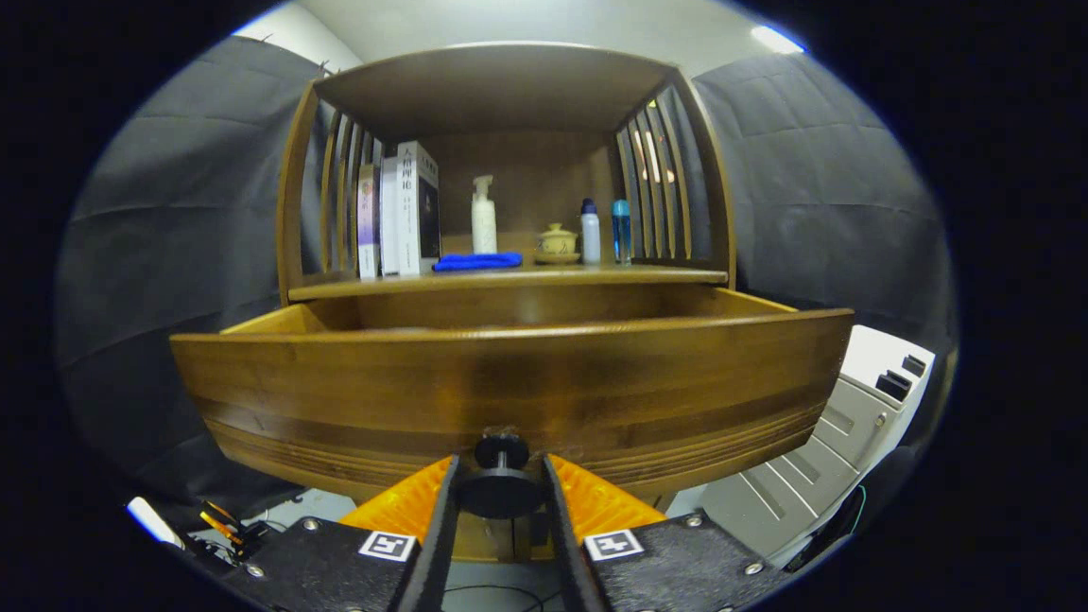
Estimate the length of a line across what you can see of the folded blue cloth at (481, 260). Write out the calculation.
Physical size: about 14.1 cm
Endpoints: (436, 263), (521, 259)
Size in pixels = sqrt((521 - 436)^2 + (263 - 259)^2) = 85 px
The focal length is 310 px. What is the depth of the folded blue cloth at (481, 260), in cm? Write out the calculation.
Distance = focal length * physical size / size in pixels = 310 * 14.1 / 85 = 51.4 cm
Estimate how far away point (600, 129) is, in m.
0.521
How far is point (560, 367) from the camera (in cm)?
13.9
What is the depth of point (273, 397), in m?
0.150
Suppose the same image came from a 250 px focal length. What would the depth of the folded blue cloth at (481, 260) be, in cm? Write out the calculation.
Distance = focal length * physical size / size in pixels = 250 * 14.1 / 85 = 41.5 cm
